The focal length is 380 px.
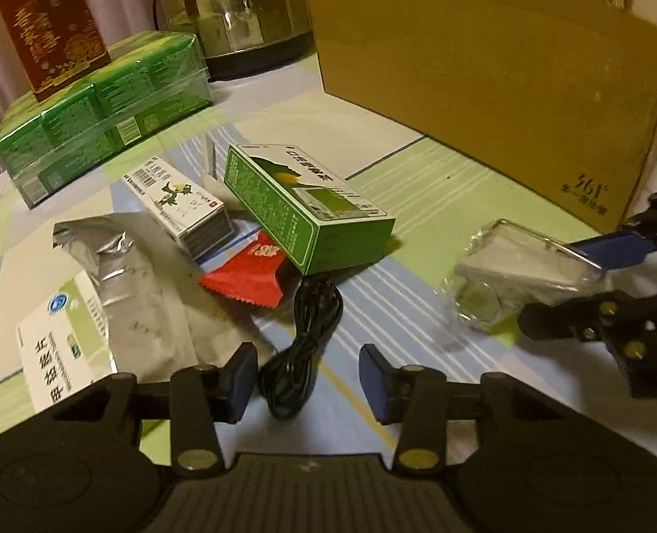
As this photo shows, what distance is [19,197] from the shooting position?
1.201ft

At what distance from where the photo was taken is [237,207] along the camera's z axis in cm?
27.2

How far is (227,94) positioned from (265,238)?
12.09 inches

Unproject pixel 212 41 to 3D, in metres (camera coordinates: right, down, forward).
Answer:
(-0.159, -0.315, 0.446)

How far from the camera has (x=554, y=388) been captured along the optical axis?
156mm

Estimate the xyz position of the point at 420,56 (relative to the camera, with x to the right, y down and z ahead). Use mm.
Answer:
(74, -165, 260)

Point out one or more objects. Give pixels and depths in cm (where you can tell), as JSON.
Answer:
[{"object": "red sachet", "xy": [250, 273], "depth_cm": 19.8}, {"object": "silver foil pouch", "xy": [132, 286], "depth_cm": 16.3}, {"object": "small white box", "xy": [184, 205], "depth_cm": 24.8}, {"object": "white-and-green box", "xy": [57, 342], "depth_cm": 18.1}, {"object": "coiled black cable", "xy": [306, 348]}, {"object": "green box", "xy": [310, 210], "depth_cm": 19.1}]

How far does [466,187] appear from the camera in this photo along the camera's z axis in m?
0.264

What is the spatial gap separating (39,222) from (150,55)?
0.221m

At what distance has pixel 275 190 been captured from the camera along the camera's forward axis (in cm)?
20.9

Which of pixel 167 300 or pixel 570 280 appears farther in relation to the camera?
pixel 167 300

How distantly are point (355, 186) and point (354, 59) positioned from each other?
0.148 meters

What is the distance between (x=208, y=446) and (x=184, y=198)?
0.729ft

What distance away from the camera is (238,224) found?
0.267 m

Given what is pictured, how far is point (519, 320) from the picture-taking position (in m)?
0.157

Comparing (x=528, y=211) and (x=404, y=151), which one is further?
(x=404, y=151)

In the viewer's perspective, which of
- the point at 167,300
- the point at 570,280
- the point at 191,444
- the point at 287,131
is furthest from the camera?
the point at 287,131

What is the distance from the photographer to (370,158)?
30.3cm
